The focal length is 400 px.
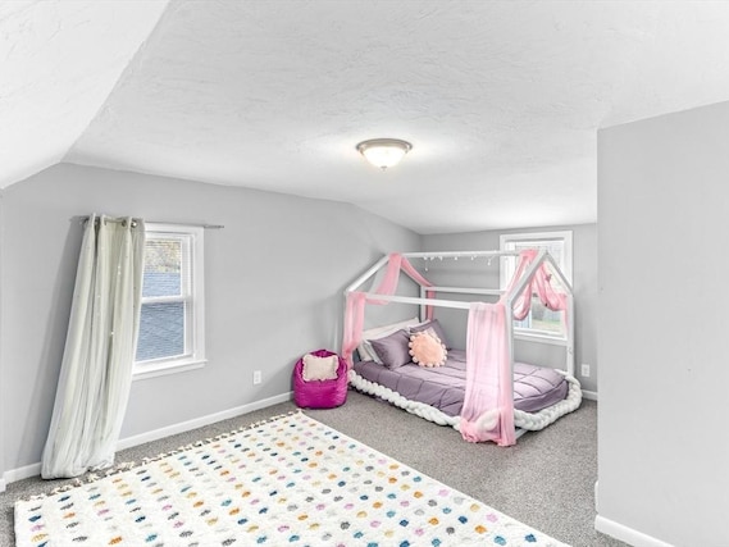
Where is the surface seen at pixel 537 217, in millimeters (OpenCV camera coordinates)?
(1823, -595, 4236)

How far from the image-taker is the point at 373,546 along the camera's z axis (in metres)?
2.08

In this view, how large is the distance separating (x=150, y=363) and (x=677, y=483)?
3.64 m

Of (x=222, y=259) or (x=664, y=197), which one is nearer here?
(x=664, y=197)

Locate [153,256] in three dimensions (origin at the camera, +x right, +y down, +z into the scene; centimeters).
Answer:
(-181, -14, 346)

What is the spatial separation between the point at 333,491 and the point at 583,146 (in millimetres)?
2724

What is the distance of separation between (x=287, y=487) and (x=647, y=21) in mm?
2960

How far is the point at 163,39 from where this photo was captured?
56.1 inches

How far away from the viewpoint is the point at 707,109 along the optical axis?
1.83 metres

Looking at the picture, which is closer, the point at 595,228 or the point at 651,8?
the point at 651,8

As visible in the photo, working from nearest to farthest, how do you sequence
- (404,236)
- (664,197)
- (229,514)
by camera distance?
(664,197), (229,514), (404,236)

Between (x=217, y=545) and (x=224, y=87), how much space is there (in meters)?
2.28

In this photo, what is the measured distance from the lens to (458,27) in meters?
1.37

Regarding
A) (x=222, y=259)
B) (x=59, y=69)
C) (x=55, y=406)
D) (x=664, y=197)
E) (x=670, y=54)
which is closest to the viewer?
(x=59, y=69)

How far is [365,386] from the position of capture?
4352 millimetres

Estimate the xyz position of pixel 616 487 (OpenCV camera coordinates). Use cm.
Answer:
(135, 115, 215)

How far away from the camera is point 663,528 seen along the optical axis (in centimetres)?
200

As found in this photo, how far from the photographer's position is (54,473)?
272 cm

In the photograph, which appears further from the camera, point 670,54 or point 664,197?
point 664,197

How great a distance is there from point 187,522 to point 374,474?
117 centimetres

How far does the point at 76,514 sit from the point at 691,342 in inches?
135

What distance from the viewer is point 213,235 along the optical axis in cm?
366

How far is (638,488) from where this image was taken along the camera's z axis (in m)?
2.08
